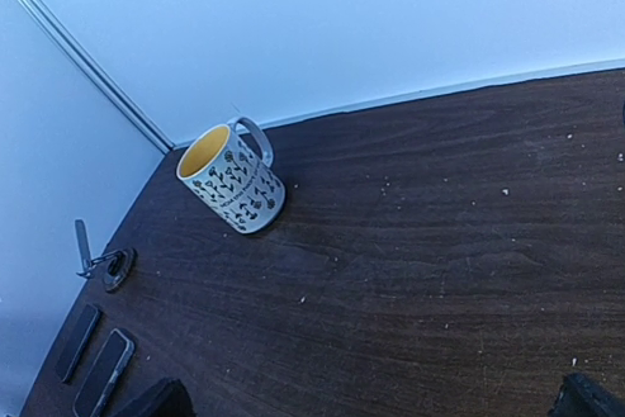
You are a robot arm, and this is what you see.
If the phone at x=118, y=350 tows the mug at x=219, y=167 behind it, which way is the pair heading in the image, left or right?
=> Left.
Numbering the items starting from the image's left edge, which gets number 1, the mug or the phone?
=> The phone.
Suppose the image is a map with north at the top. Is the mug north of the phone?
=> Yes.
